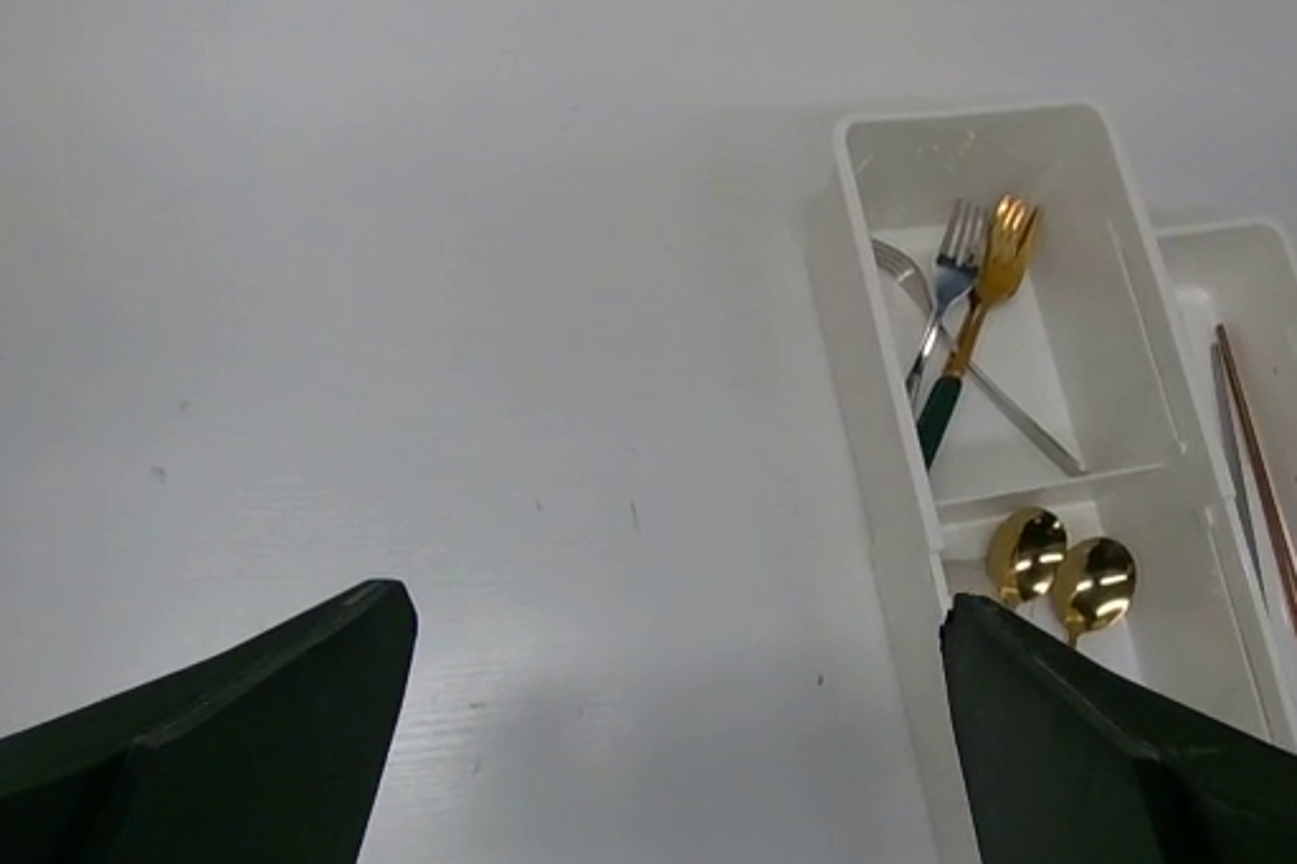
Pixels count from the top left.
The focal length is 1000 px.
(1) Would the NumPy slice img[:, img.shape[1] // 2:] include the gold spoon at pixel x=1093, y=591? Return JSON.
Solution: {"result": "yes"}
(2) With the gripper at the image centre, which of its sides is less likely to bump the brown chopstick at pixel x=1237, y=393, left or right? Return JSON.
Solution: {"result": "left"}
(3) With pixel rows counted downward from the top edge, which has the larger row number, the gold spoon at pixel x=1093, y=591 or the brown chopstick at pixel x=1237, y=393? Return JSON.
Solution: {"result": "the gold spoon"}
